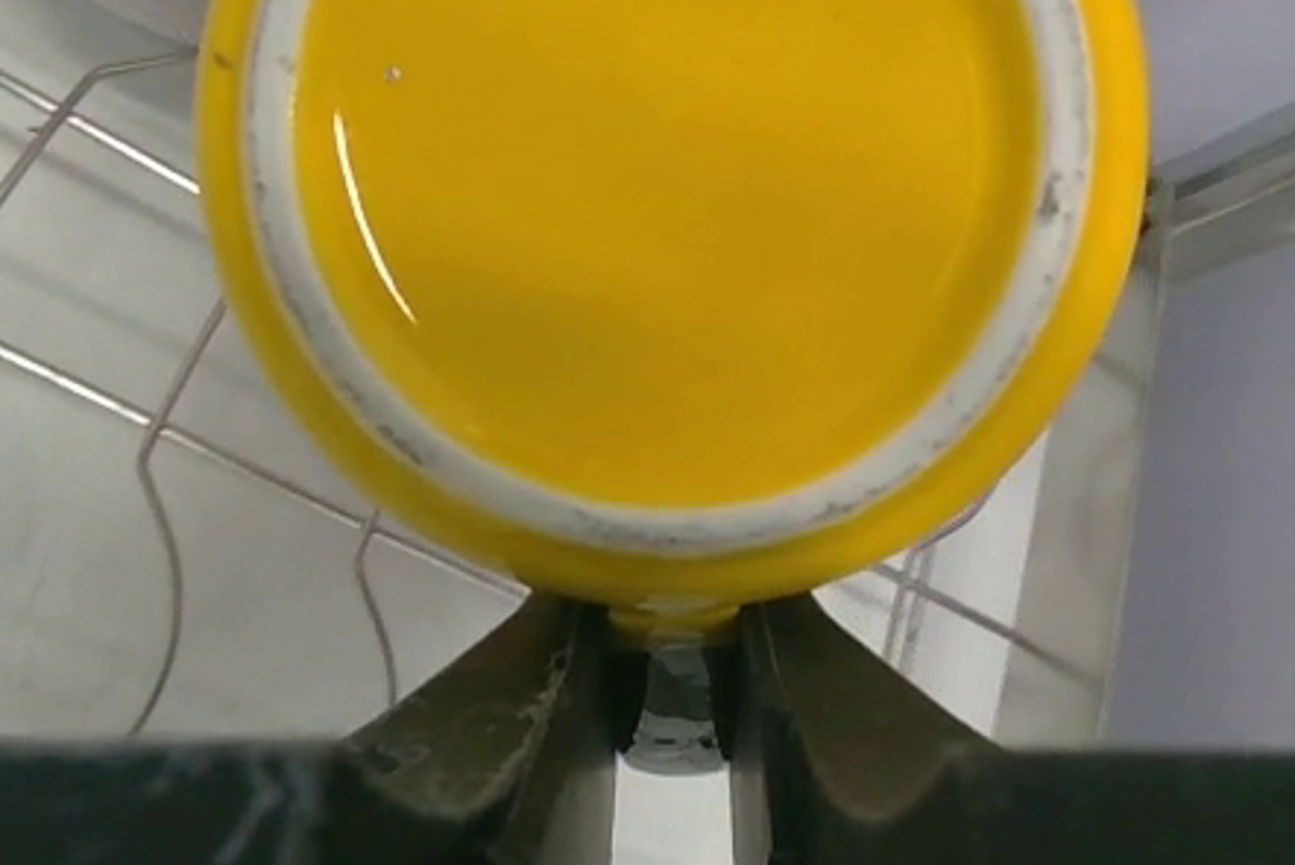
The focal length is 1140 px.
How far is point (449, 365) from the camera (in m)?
0.10
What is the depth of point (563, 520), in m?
0.10
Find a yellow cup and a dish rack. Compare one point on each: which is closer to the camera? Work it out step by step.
Yellow cup: at (672, 63), depth ≈ 9.7 cm
Dish rack: at (48, 517), depth ≈ 21.4 cm
Depths: 9.7 < 21.4
Answer: yellow cup
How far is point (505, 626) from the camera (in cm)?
10.2
